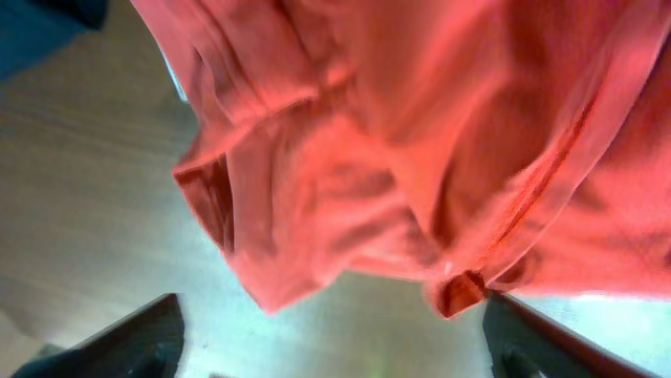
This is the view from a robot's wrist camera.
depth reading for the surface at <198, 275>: 0.30 m
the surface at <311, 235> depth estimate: 0.19 m
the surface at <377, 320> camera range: 0.26 m
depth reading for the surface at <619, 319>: 0.19 m
